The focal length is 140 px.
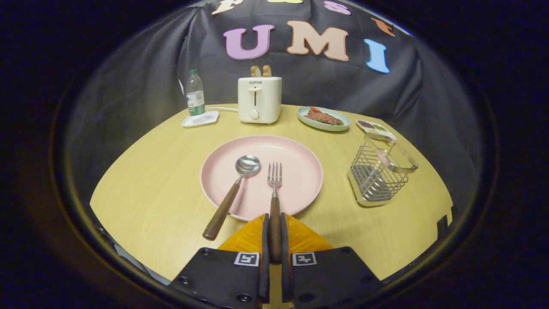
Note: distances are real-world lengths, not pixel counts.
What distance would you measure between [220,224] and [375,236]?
0.706 ft

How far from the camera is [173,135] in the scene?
35.7 cm

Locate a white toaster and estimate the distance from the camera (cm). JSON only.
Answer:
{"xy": [259, 99], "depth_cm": 35.8}

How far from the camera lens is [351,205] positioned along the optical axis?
0.197 meters

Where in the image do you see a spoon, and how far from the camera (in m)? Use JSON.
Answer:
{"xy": [243, 171], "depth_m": 0.233}

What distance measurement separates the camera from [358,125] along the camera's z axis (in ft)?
1.656

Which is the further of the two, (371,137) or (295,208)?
(371,137)

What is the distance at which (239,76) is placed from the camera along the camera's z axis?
62.2cm

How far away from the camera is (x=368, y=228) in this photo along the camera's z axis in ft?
0.509

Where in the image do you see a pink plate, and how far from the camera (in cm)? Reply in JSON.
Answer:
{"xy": [300, 171], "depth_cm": 24.7}

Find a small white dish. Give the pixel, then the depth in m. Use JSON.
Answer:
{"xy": [375, 128], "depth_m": 0.488}

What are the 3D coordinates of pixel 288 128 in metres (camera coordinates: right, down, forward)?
(0.034, -0.110, 0.419)

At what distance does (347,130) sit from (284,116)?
24.5 cm

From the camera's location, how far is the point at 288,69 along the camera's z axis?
1.934 feet

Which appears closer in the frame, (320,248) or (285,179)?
(320,248)

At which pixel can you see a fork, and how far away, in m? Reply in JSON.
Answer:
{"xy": [274, 174], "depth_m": 0.239}

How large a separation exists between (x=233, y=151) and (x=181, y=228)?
7.78 inches

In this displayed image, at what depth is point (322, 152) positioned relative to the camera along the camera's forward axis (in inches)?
12.69

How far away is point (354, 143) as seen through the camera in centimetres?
38.1

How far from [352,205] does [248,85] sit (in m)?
0.405

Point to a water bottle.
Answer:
(195, 93)

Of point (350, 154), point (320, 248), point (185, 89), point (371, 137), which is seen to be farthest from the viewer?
point (185, 89)

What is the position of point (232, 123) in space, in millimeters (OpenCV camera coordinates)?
(-145, -136, 426)
